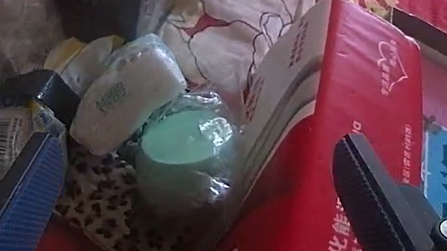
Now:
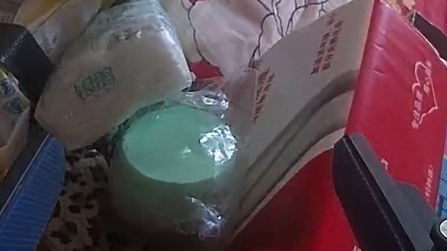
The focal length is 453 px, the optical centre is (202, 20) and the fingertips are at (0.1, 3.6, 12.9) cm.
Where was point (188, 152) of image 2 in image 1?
[192, 139]
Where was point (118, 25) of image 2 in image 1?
[124, 53]
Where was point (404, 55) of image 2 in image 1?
[366, 38]
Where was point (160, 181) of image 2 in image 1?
[171, 164]
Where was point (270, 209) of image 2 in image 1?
[265, 174]
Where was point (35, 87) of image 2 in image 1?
[68, 115]
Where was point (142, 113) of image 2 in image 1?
[153, 117]
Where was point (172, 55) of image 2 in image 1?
[167, 66]
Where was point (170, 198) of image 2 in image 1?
[181, 177]
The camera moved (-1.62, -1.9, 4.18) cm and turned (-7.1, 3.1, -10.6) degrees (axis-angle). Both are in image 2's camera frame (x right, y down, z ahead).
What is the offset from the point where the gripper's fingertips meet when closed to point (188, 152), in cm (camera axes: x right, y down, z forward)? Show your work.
In image 1: (192, 139)
Lens distortion: small
Without the rotation = (192, 139) rotated by (7.1, -3.1, 10.6) degrees = (152, 75)
Parallax in y = 75 - 152 = -77 px
Pixels from centre = 75 - 20 = 55 px
Depth = (focal length × move down - pixels from centre × move ahead) / parallax = (453 × (-1.9) - 55 × 4.18) / (-77) = (-860.7 - 229.9) / (-77) = -1090.6 / (-77) = 14.2 cm
Right of the camera ≈ -0.5 cm
Down from the camera ≈ 4.3 cm
Offset = (right, down, depth) - fingertips = (-0.5, 4.3, 14.2) - (0.1, 3.6, 12.9) = (-0.6, 0.7, 1.3) cm
Between the fingers? maybe
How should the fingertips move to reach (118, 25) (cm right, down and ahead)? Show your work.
In image 1: (124, 53)
Lens distortion: small
Without the rotation = (124, 53) rotated by (7.1, -3.1, 10.6) degrees = (99, -20)
Parallax in y = -20 - 25 = -45 px
Pixels from centre = -20 - 20 = -40 px
Depth = (focal length × move down - pixels from centre × move ahead) / parallax = (453 × (-1.9) - (-40) × 4.18) / (-45) = (-860.7 - (-167.2)) / (-45) = -693.5 / (-45) = 15.4 cm
Right of the camera = (x - centre x) × depth / focal length = (118 - 202) × 15.4 / 453 = -2.9 cm
Down from the camera = (y - centre y) × depth / focal length = (25 - 20) × 15.4 / 453 = 0.2 cm
Offset = (right, down, depth) - fingertips = (-2.9, 0.2, 15.4) - (0.1, 3.6, 12.9) = (-3.0, -3.4, 2.5) cm
Between the fingers? no
